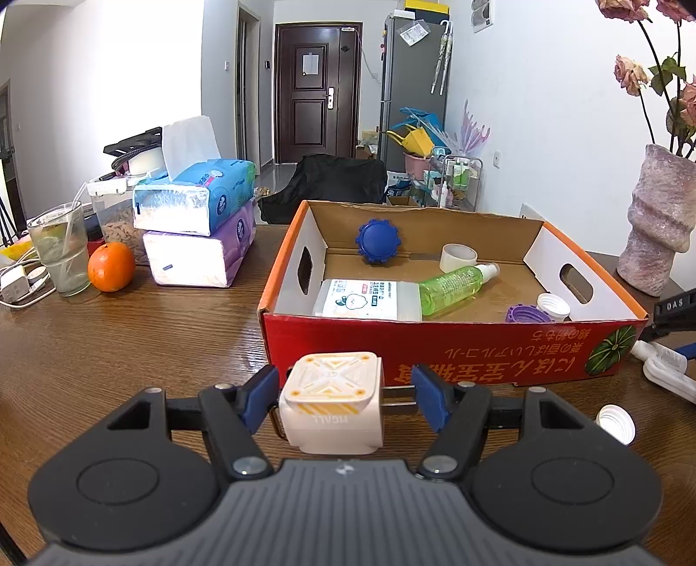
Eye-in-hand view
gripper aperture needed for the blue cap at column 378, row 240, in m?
0.05 m
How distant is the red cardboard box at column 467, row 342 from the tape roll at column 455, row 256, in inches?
9 in
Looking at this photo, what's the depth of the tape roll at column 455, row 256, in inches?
16 in
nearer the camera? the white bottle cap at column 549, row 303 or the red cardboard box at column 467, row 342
The red cardboard box
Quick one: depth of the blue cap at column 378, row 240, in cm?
37 cm
